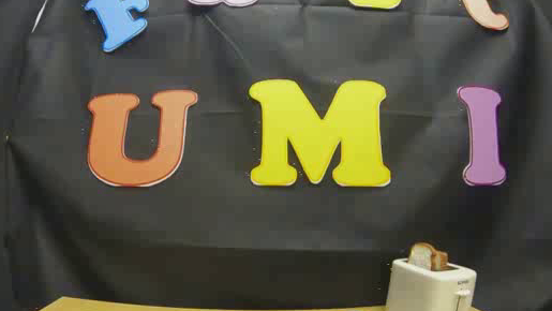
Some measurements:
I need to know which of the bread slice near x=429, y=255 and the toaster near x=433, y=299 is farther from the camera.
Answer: The bread slice
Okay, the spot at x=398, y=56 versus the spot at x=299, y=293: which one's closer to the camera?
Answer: The spot at x=299, y=293
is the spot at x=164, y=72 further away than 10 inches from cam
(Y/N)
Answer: Y
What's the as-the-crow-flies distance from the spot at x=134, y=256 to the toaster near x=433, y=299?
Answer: 26.3 inches
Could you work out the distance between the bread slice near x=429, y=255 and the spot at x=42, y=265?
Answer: 37.1 inches
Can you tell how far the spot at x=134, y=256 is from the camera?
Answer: 28.2 inches
